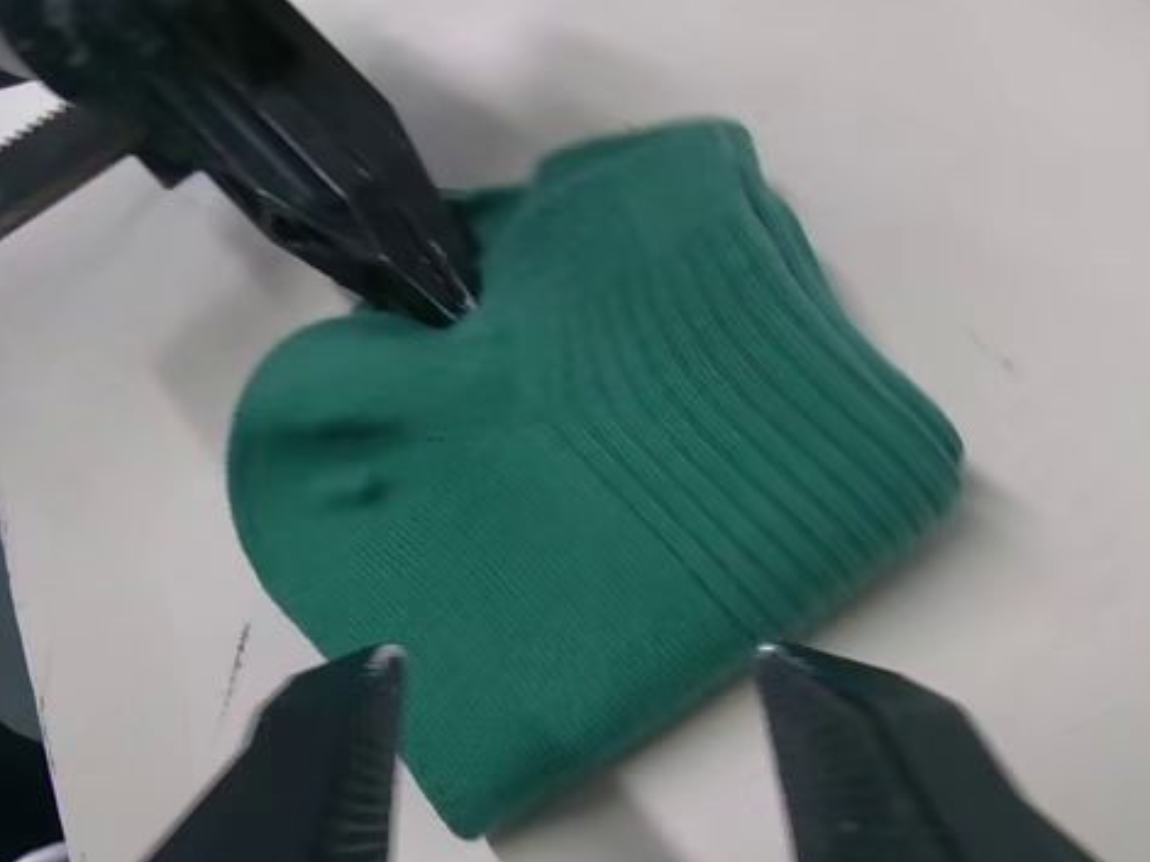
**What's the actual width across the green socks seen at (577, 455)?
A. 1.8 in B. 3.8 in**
B

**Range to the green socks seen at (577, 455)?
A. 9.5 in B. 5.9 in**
B

